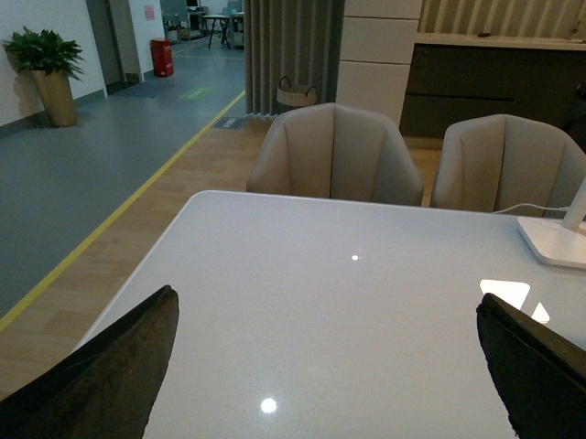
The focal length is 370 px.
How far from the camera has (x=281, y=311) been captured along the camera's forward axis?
554 millimetres

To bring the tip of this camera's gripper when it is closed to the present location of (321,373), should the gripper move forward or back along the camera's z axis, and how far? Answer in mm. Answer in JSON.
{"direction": "forward", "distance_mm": 359}

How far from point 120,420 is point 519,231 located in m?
0.889

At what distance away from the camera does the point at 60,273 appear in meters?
1.637

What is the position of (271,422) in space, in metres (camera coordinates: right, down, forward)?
(-0.024, 0.220, 0.404)

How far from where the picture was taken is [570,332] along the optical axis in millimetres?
541

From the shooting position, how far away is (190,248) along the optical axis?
2.256 ft

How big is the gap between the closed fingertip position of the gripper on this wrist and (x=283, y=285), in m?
0.512

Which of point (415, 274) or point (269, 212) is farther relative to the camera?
point (269, 212)

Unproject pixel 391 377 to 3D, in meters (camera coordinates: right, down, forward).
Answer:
(0.125, 0.193, 0.459)

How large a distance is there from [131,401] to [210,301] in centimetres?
50.8

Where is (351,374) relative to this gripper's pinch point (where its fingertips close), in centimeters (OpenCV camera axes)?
(6.5, 16.8, 35.9)

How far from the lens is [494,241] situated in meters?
0.751

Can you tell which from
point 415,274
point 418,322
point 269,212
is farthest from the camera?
point 269,212

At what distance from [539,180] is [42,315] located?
174.1cm

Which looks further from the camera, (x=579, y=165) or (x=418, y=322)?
(x=579, y=165)

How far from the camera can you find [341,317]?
0.546 meters

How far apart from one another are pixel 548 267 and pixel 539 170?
1.077 ft

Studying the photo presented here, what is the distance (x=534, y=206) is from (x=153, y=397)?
40.39 inches

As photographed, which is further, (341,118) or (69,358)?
(341,118)

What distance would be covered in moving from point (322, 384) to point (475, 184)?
0.688m

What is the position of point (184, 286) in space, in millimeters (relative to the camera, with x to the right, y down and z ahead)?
(-177, 101, 597)

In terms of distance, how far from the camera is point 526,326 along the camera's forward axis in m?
0.082

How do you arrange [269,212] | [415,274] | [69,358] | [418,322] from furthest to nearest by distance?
[269,212] → [415,274] → [418,322] → [69,358]

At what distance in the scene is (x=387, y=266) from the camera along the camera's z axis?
660mm

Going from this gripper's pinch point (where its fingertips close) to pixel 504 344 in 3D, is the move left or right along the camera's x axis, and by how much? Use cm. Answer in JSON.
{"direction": "right", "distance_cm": 4.1}

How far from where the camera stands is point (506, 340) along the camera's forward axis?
85mm
